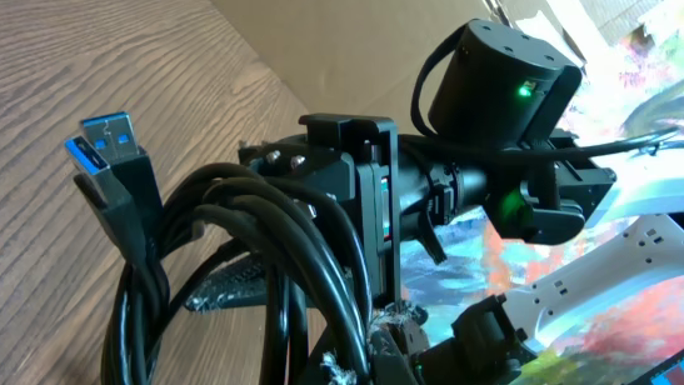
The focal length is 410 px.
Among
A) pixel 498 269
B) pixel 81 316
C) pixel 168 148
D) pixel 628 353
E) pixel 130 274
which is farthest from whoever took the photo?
pixel 628 353

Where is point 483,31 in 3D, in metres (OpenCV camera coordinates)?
(0.075, -0.086, 0.213)

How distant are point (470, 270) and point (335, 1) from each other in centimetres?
80.7

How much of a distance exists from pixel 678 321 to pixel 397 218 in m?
1.671

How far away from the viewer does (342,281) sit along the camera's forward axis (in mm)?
80

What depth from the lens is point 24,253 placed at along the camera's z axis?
0.801ft

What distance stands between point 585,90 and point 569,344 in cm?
92.5

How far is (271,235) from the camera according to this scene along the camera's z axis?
90 millimetres

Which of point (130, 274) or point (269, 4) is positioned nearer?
point (130, 274)

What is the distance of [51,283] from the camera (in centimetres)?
24.6

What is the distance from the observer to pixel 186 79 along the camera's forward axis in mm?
535

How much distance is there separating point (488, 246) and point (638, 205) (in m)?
0.871

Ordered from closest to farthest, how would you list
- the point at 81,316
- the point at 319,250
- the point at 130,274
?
1. the point at 319,250
2. the point at 130,274
3. the point at 81,316

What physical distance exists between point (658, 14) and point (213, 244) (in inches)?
39.77

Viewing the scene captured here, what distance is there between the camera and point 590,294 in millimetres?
408

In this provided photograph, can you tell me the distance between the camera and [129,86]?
425mm

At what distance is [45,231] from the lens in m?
0.262

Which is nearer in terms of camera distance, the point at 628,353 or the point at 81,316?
the point at 81,316

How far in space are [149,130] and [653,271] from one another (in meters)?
0.517

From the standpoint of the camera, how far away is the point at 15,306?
8.83 inches

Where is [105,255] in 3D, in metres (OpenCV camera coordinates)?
(-0.162, 0.043, 0.286)

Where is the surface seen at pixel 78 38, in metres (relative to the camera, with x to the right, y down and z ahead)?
(-0.252, -0.148, 0.403)

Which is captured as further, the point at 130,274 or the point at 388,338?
the point at 130,274
